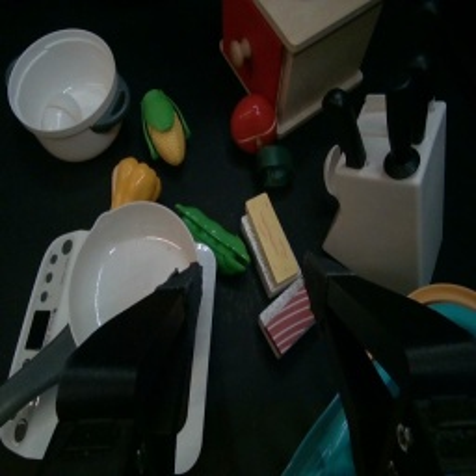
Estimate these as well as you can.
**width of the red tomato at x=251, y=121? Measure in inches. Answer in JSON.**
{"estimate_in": 1.9}

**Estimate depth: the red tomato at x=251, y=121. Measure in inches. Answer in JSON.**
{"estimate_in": 13.0}

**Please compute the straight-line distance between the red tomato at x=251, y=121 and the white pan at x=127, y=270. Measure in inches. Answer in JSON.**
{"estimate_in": 7.1}

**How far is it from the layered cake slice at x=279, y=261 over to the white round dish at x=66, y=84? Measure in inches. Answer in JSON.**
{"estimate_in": 12.2}

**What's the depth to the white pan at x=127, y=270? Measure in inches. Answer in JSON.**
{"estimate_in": 10.5}

